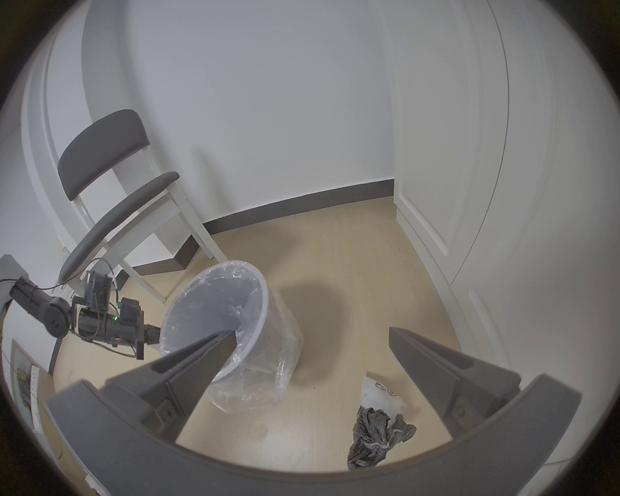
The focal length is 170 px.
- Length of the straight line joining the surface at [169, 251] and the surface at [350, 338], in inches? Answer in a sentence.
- Measured in 3D, the distance from the surface at [169, 251] to the surface at [350, 338] is 35.3 in.
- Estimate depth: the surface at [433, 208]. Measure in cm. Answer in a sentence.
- From the viewpoint of this photo, the surface at [433, 208] is 33.9 cm away.
